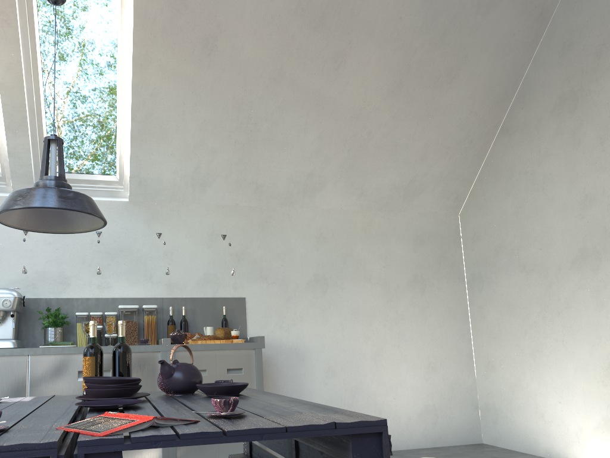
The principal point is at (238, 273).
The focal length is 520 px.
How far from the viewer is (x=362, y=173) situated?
5023mm

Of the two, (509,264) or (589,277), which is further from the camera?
(509,264)

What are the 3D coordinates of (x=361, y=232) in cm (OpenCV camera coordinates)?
(123, -41, 526)

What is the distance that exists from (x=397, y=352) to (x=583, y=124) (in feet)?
8.23

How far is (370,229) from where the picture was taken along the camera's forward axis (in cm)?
530

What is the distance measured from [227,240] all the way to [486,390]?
296cm

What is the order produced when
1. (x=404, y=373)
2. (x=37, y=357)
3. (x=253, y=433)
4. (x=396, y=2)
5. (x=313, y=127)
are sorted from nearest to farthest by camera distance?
(x=253, y=433), (x=37, y=357), (x=396, y=2), (x=313, y=127), (x=404, y=373)

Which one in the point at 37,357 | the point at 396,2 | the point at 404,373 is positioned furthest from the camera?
the point at 404,373

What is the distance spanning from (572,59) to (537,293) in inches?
76.2

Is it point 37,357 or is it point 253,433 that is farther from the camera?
point 37,357

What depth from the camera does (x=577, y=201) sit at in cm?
417

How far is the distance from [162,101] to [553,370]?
3.94 m

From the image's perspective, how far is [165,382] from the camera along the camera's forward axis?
232cm

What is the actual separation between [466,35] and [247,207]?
2.38 meters

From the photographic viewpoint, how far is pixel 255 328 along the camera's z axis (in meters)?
4.84

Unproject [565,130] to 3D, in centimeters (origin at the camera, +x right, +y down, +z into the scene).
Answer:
(268, -117, 428)

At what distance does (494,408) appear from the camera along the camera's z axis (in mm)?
5079

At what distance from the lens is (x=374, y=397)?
5021 mm

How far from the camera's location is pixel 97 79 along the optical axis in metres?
4.19

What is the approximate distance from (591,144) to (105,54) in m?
3.85

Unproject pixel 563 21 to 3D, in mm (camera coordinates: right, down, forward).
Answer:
(2686, -2073, 4295)

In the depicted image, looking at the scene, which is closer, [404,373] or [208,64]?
[208,64]

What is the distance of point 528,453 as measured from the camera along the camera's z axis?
467cm
